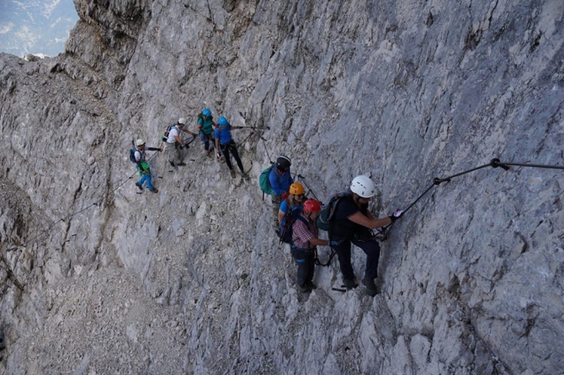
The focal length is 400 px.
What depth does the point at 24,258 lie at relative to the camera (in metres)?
22.6

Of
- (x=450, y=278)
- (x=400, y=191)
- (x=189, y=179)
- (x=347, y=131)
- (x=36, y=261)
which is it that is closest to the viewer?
(x=450, y=278)

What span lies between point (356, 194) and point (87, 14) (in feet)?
73.7

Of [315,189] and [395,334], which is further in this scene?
[315,189]

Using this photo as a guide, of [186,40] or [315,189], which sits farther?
[186,40]

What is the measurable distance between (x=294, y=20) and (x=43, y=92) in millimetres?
17308

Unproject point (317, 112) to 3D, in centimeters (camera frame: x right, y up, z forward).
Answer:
(108, 226, 1211)

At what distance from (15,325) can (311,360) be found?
20132 millimetres

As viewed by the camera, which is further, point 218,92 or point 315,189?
point 218,92

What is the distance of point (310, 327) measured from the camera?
9.57 metres

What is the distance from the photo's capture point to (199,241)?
1509 centimetres

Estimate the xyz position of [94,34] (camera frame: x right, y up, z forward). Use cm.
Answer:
(-1081, 884, 2311)

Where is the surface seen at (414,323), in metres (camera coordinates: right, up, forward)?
(2.24, -2.29, 6.77)

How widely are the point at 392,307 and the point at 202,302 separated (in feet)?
26.1

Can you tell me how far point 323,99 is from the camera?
12.1m

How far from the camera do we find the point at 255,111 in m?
14.5

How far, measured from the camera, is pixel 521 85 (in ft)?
19.3

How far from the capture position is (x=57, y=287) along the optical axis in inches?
811

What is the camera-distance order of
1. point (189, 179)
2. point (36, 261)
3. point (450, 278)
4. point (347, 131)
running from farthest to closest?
1. point (36, 261)
2. point (189, 179)
3. point (347, 131)
4. point (450, 278)

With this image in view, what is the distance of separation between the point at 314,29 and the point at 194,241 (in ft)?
28.5

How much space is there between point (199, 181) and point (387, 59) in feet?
31.1

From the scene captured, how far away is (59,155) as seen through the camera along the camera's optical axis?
73.6 ft

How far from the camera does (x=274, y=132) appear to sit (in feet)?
44.9
